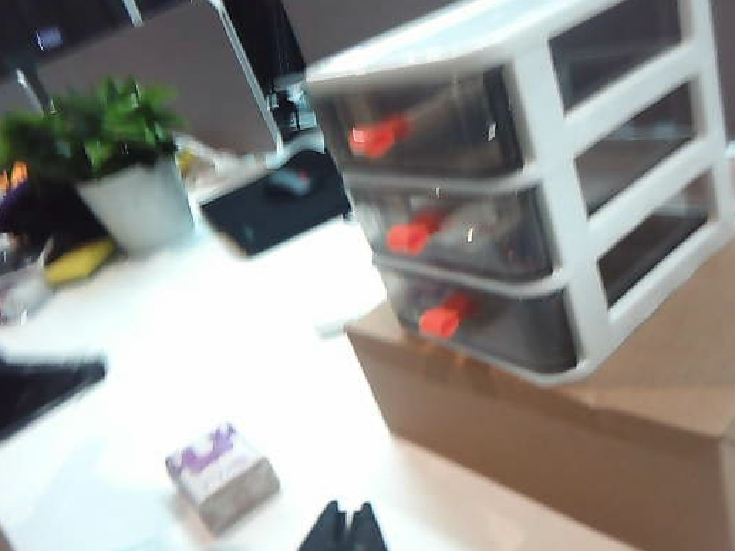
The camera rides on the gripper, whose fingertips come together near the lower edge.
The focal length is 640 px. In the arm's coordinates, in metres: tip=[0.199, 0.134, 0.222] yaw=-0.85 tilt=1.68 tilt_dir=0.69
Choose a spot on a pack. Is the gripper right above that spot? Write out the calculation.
Pack: pixel (222, 474)
Where the gripper would land: below the image
Error right in the image ≈ -0.173 m
Error up in the image ≈ 0.250 m
Image right, in the arm's axes = (cos(yaw), sin(yaw)) = (cos(-0.85), sin(-0.85)) = (0.660, -0.751)
Image up, in the arm's axes = (-sin(yaw), cos(yaw)) = (0.751, 0.660)
Move = error right × image right + error up × image up = -0.173 × (0.660, -0.751) + 0.250 × (0.751, 0.660) = (0.074, 0.295) m
Goal = tip + move = (0.199, 0.134) + (0.074, 0.295) = (0.273, 0.429) m
Length of the move = √(0.074² + 0.295²) = 0.304 m
Lined up (within 0.02 m)? 0.304 ≥ 0.02, so no
